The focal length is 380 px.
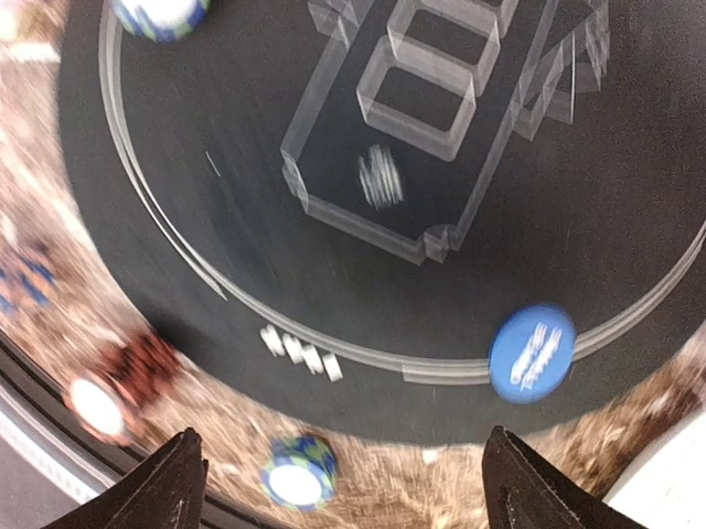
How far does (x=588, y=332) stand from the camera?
17.0 centimetres

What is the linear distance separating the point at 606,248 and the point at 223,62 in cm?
21.2

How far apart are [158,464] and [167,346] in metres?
0.13

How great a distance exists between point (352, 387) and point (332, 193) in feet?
0.31

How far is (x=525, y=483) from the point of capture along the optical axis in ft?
0.23

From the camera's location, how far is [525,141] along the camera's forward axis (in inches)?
6.10

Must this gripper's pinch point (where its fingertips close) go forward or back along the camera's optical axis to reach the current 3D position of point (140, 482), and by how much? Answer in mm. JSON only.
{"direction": "back", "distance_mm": 30}

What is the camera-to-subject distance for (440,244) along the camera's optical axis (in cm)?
16.7

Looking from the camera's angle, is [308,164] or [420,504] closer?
[308,164]

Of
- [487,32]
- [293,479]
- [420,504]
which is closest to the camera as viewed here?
[487,32]

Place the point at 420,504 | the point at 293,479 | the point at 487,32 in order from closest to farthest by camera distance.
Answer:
the point at 487,32 → the point at 293,479 → the point at 420,504

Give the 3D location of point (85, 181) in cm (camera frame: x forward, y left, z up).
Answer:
(17.4, 14.4, 4.7)

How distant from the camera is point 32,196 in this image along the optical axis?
180mm

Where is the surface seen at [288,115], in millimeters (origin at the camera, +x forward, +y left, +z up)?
(161, 25, 68)

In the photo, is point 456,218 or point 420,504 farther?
point 420,504

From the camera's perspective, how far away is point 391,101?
0.16 m

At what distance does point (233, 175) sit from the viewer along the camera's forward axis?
0.17 m

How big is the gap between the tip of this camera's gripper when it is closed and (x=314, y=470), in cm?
9.8

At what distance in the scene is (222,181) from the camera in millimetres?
169

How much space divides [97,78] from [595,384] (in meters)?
0.33

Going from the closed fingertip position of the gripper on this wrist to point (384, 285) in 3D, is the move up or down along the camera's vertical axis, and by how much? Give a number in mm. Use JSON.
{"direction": "up", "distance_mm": 43}

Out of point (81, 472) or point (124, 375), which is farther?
point (81, 472)

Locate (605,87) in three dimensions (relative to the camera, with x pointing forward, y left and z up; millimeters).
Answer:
(145, -133, 90)

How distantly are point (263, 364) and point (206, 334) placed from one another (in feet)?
0.11

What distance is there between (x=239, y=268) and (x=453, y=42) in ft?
0.48

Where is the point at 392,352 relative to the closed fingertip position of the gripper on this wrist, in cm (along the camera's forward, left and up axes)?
(8.5, -2.3, 1.0)

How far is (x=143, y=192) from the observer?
0.17 m
